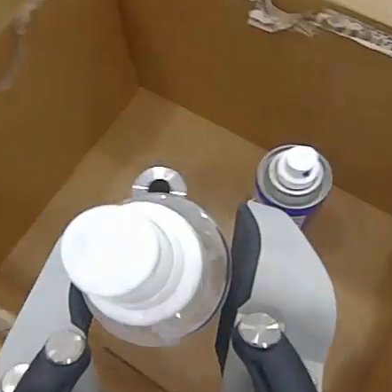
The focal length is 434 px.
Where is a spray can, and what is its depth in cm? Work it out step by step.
Location: (297, 178)
Opposite edges: (260, 161), (327, 196)
Size in the image = sqrt((327 - 260)^2 + (196 - 161)^2) = 76 px
Actual size ≈ 4.5 cm
Depth = focal length * actual size / size in the image = 434 * 4.5 / 76 = 25.7 cm
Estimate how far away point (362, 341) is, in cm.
31.7
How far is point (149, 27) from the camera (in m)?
0.326
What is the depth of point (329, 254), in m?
0.340
